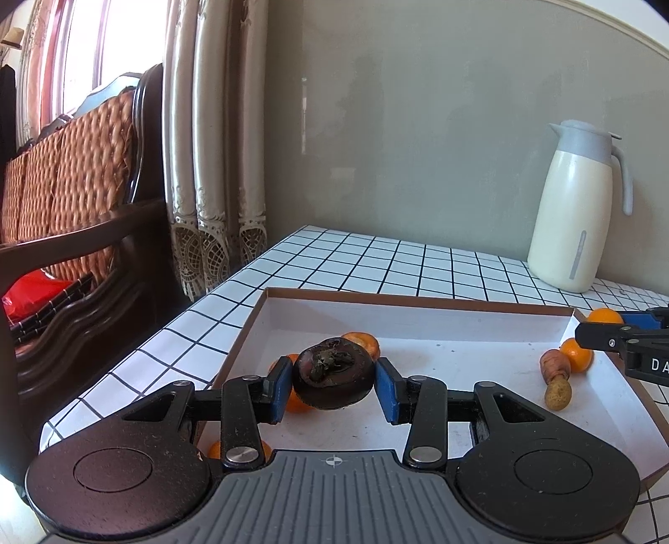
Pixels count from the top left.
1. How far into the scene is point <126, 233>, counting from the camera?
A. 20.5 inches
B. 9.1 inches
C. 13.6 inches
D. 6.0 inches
A.
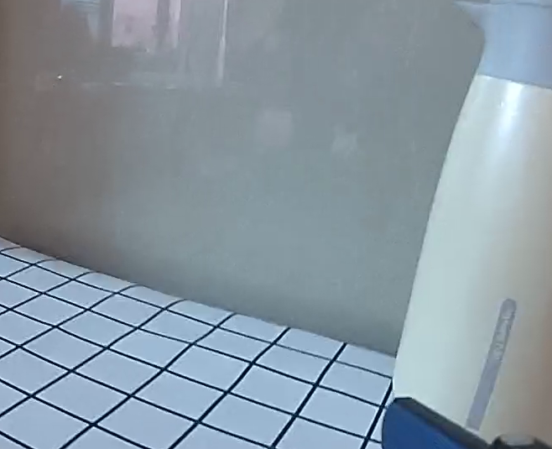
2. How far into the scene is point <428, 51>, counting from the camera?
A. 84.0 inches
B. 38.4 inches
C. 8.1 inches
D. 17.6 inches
D.
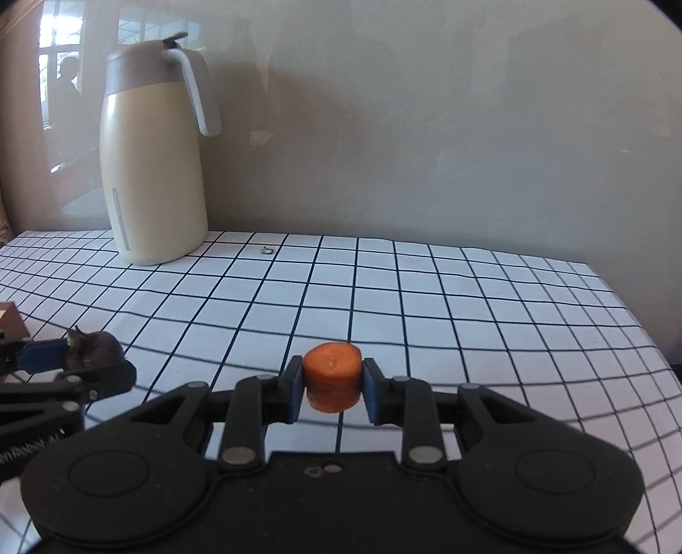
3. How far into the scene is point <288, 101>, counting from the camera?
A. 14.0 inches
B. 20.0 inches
A.
